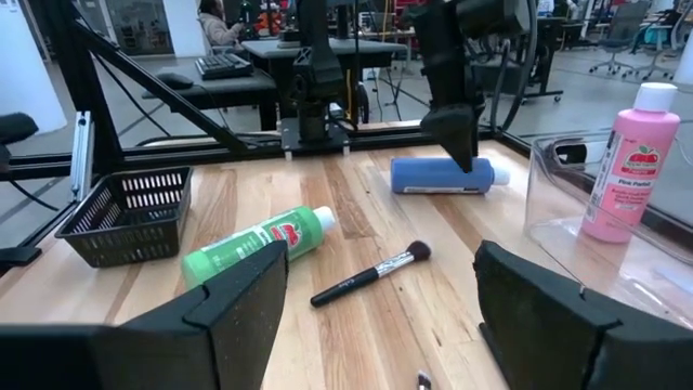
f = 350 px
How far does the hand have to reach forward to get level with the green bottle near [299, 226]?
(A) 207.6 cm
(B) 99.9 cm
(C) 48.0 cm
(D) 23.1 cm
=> (D)
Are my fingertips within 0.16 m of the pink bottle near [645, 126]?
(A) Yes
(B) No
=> (B)
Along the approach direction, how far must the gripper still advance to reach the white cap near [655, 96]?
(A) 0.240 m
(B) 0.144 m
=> (A)
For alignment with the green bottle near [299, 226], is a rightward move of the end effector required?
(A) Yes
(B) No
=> (B)
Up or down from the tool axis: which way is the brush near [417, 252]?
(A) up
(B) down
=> (B)
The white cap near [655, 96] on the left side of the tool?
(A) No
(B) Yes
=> (A)
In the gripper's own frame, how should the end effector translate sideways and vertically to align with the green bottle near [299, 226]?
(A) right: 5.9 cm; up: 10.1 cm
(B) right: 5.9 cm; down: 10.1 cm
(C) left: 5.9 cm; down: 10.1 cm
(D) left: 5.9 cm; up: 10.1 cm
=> (C)
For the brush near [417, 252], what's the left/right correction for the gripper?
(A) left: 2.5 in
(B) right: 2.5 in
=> (B)
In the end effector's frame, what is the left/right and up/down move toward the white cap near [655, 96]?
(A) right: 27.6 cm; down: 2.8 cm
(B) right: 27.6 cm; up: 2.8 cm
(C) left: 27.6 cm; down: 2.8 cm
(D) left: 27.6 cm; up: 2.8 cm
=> (B)
